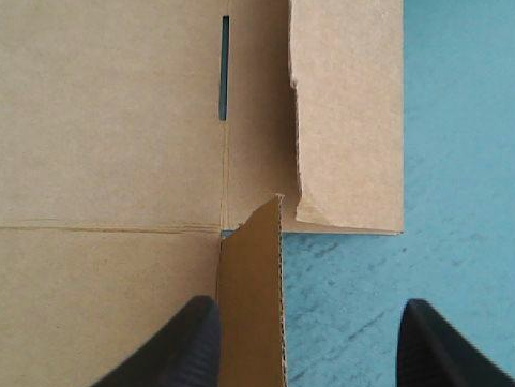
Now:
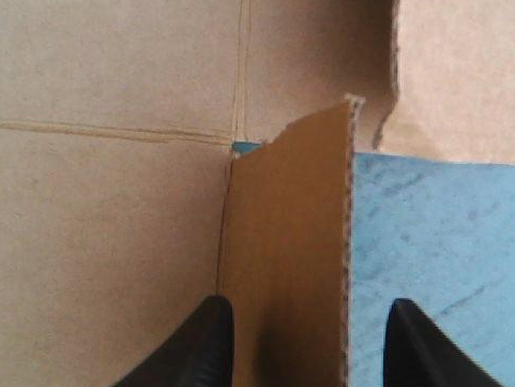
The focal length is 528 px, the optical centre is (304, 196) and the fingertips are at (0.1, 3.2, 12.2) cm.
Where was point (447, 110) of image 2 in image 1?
[330, 200]
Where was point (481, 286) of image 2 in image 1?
[382, 312]
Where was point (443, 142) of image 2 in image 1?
[330, 215]
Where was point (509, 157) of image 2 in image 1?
[376, 226]
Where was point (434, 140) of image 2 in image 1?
[324, 215]
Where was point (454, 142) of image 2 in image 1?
[337, 216]
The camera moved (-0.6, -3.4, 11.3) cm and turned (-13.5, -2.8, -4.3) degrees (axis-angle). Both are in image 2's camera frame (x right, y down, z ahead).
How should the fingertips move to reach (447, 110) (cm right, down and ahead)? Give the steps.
Match in image 1: (330, 200)
Lens distortion: small
With the camera's turn undone = (330, 200) rotated by (13.5, 2.8, 4.3) degrees = (361, 76)
Disparity in x = 361 − 447 = -86 px
Pixels from centre = 361 − 304 = 57 px
Depth = (focal length × move right − pixels from centre × move ahead) / disparity = (528 × (-0.6) − 57 × 11.3) / (-86) = (-316.8 − 644.1) / (-86) = -960.9 / (-86) = 11.2 cm
Right of the camera = (x − centre x) × depth / focal length = (447 − 304) × 11.2 / 528 = 3.0 cm
Down from the camera = (y − centre y) × depth / focal length = (110 − 196) × 11.2 / 528 = -1.8 cm
From the fingertips = (right, down, depth) − fingertips = (3.0, -1.8, 11.2) − (0.1, 3.2, 12.2) = (2.9, -5.0, -1.0) cm
If I closed now, would that point be between the fingertips? no
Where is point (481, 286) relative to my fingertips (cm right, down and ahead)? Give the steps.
Match in image 1: (382, 312)
Lens distortion: small
With the camera's turn undone = (382, 312) rotated by (13.5, 2.8, 4.3) degrees = (402, 193)
Disparity in y = 193 − 286 = -93 px
Pixels from centre = 193 − 196 = -3 px
Depth = (focal length × move down − pixels from centre × move ahead) / disparity = (528 × (-3.4) − (-3) × 11.3) / (-93) = (-1795.2 − (-33.9)) / (-93) = -1761.3 / (-93) = 18.9 cm
Right of the camera = (x − centre x) × depth / focal length = (481 − 304) × 18.9 / 528 = 6.3 cm
Down from the camera = (y − centre y) × depth / focal length = (286 − 196) × 18.9 / 528 = 3.2 cm
From the fingertips = (right, down, depth) − fingertips = (6.3, 3.2, 18.9) − (0.1, 3.2, 12.2) = (6.2, 0.0, 6.7) cm
If I closed now, would that point be between the fingertips? no
